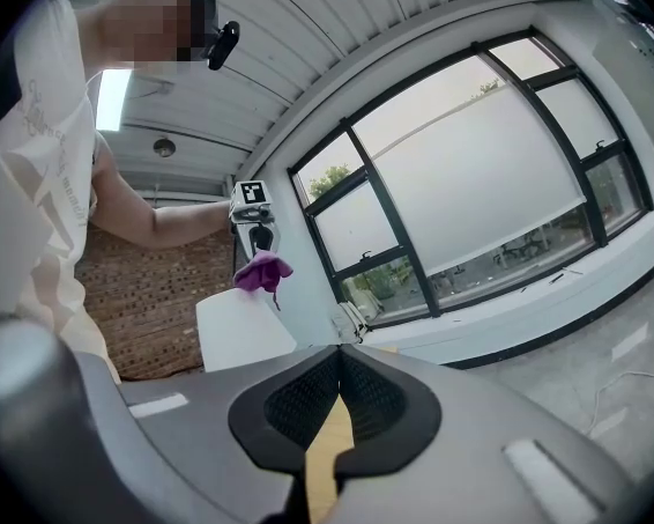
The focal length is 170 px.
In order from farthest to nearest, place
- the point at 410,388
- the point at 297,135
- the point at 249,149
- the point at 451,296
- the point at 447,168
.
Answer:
the point at 249,149
the point at 297,135
the point at 451,296
the point at 447,168
the point at 410,388

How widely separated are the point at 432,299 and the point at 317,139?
208.2cm

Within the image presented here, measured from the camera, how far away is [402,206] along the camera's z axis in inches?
56.44

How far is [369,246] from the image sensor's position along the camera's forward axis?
65.90 inches

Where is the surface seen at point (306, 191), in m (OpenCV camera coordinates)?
(-0.258, -0.873, 2.076)

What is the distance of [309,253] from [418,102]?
6.236 ft

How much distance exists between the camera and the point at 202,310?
32.2cm

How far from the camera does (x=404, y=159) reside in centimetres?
134.6

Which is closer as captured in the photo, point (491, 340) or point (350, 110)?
point (491, 340)

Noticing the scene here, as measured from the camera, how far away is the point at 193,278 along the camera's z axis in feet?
6.116

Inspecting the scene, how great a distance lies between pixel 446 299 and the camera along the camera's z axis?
53.38 inches

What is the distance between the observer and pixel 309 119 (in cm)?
152.3

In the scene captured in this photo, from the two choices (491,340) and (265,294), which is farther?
(265,294)

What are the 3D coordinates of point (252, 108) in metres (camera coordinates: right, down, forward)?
(-0.793, -1.558, 1.371)

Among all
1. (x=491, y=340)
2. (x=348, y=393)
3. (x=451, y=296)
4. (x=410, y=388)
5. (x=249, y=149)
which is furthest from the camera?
(x=249, y=149)

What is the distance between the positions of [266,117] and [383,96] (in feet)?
4.151

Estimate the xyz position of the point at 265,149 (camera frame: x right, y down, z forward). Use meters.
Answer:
(-0.736, -1.292, 1.777)

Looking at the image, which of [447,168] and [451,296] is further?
[451,296]

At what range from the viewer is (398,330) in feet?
4.789

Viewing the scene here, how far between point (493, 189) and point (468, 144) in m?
0.435

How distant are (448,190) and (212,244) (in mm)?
2781

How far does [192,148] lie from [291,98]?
1.224 m

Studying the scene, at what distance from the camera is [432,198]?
1.271 metres
